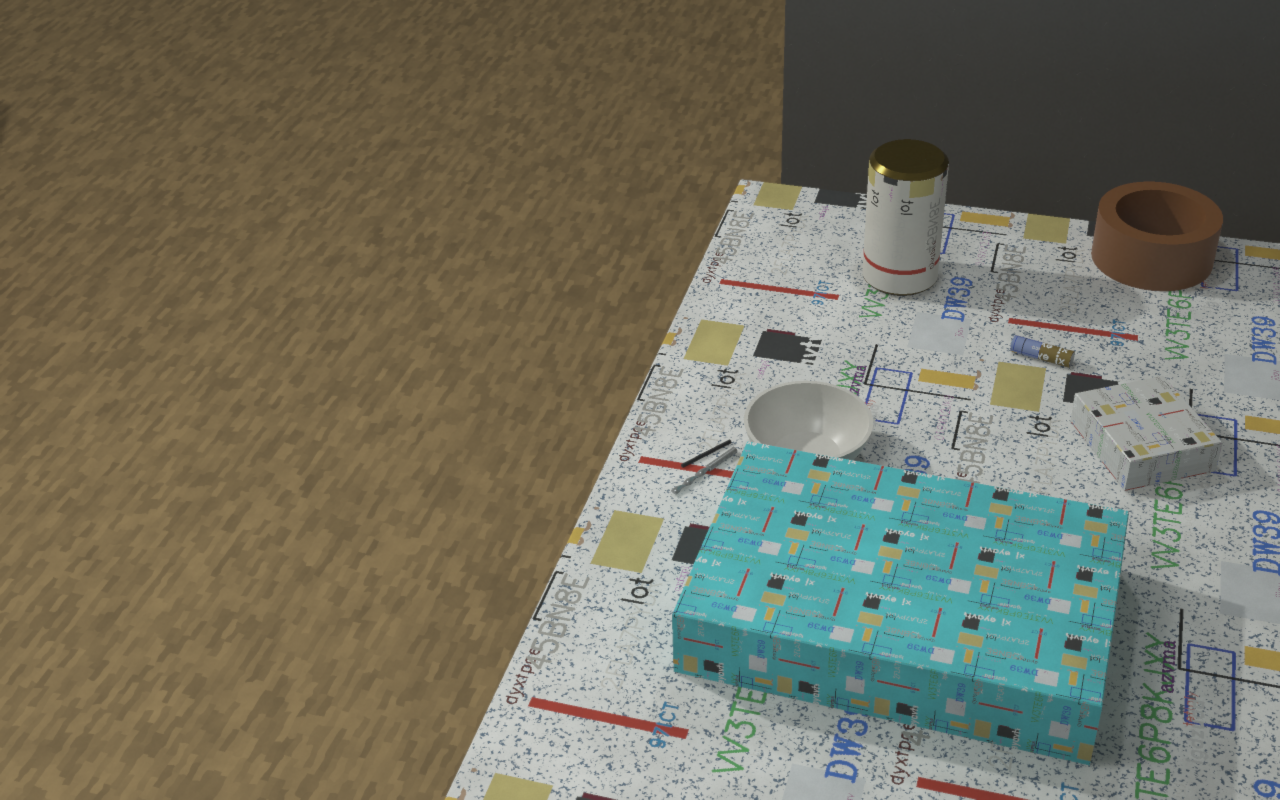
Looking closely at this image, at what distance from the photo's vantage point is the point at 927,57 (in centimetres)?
169.3

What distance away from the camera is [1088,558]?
1054 millimetres

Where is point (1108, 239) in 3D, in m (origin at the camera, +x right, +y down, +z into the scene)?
(0.407, -0.139, 1.394)

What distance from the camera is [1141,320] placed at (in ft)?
4.451

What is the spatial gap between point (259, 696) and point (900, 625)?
1483 millimetres

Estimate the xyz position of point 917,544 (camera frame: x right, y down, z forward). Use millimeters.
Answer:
(185, 96, 1070)

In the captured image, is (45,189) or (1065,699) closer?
(1065,699)

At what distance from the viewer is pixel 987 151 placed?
5.705ft

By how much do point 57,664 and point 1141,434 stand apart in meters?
1.722

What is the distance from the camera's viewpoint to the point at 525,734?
1.024 meters

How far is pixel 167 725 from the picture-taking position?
2.249 metres

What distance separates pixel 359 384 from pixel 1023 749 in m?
2.017

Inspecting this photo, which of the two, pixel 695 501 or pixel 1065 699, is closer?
pixel 1065 699

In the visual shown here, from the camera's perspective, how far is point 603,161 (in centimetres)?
345.9

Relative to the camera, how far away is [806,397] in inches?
49.18

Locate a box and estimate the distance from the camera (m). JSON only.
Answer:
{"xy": [1145, 433], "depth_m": 1.194}

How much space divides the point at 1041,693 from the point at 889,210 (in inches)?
19.98

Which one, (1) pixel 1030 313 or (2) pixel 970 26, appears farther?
(2) pixel 970 26
